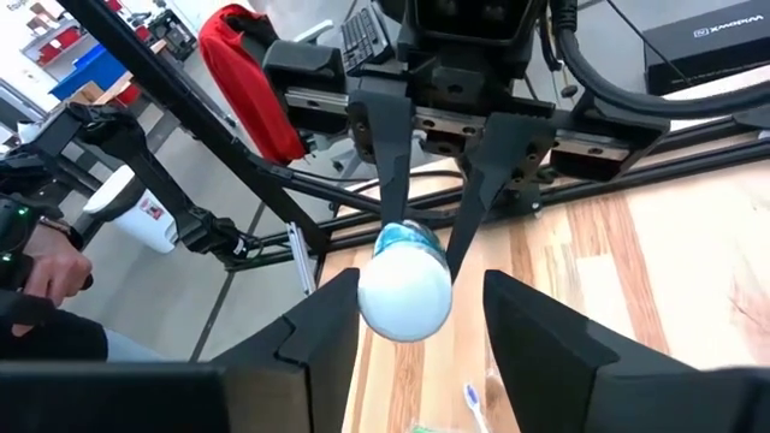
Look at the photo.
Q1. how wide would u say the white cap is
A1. 2.2 centimetres

